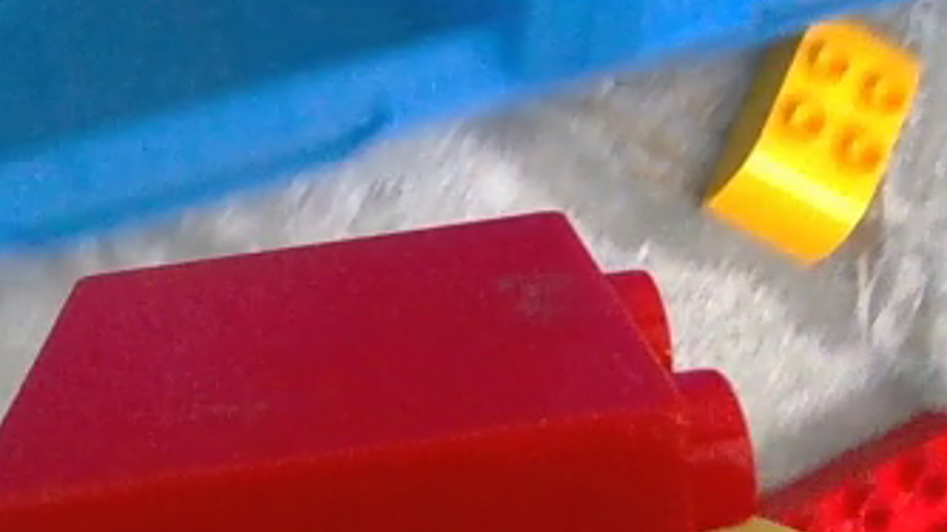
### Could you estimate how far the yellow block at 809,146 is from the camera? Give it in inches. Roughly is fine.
10 inches

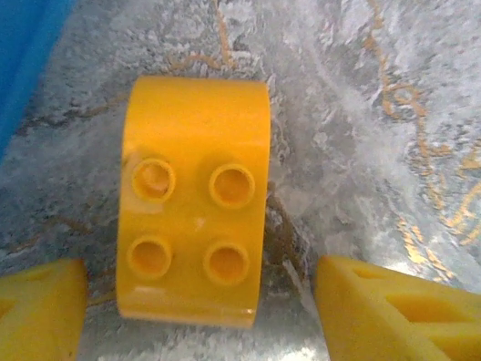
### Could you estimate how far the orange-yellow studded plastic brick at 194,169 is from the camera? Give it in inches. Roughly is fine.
3 inches

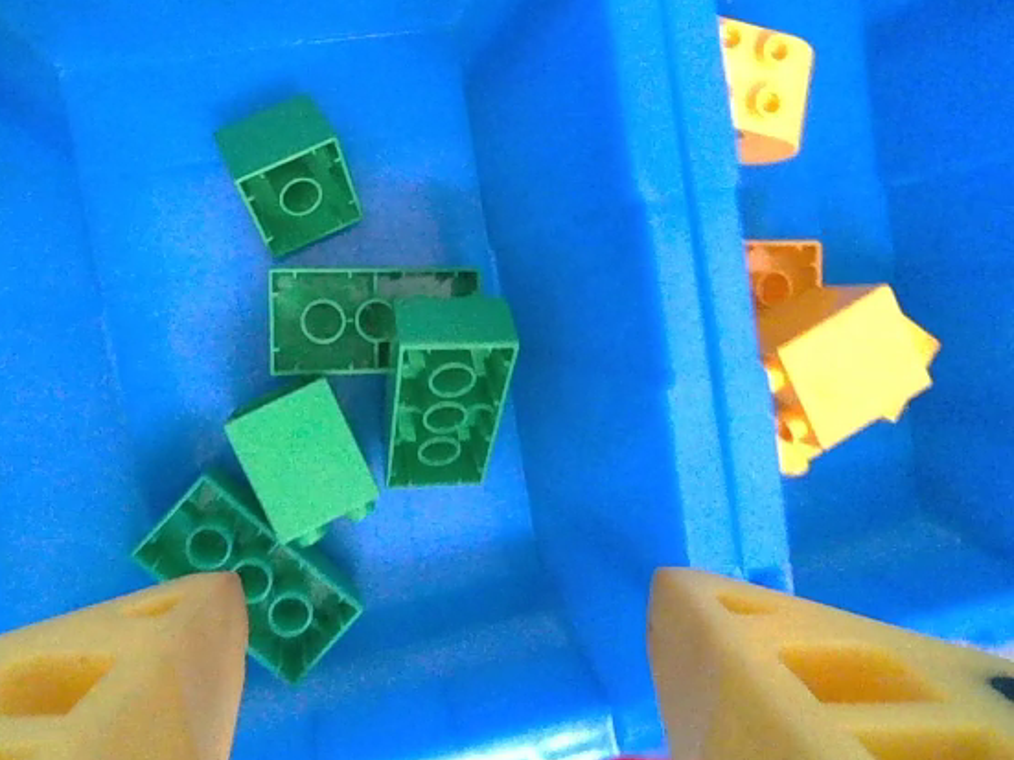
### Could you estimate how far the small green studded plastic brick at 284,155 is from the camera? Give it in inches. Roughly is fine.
8 inches

